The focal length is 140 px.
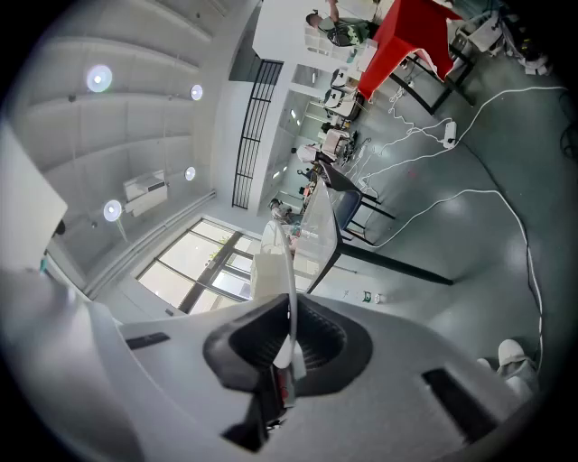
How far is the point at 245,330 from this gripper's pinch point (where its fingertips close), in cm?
5.1

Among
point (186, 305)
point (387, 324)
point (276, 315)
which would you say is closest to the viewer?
point (387, 324)

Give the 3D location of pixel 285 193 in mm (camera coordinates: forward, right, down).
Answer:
(5694, -215, -1487)

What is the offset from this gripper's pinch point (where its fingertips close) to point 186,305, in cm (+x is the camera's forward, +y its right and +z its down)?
(272.5, -276.8, 199.7)

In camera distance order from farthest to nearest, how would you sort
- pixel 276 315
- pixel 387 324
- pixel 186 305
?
1. pixel 186 305
2. pixel 276 315
3. pixel 387 324

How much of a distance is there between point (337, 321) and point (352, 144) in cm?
454.9

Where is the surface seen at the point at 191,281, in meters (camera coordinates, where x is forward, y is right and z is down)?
(3.316, -2.900, 1.529)

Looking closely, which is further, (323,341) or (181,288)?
(181,288)

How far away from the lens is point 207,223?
4.581 meters

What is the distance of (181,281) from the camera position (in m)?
3.172

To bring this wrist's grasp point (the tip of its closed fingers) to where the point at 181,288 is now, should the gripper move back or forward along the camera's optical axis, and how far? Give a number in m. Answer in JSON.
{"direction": "forward", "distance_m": 2.971}

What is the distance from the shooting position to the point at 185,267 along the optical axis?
3.499m

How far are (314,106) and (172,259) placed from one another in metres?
7.480

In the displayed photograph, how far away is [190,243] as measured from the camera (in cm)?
394.6

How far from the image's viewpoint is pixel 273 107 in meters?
3.615

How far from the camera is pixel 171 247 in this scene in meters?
3.549

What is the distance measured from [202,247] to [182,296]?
1.660m

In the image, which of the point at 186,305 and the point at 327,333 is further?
the point at 186,305

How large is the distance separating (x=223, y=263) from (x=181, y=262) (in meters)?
1.365

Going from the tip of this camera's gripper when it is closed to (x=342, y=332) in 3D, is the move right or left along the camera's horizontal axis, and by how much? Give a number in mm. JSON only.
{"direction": "right", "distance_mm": 33}

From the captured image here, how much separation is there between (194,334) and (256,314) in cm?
3.4

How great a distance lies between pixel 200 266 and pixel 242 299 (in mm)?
1668

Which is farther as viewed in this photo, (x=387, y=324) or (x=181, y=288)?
(x=181, y=288)

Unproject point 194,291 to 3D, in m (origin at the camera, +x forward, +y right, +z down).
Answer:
(3.144, -2.674, 1.765)

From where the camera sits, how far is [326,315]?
68 mm

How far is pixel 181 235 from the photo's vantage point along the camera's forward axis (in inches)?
152.47

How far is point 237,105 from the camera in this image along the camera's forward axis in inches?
125.26
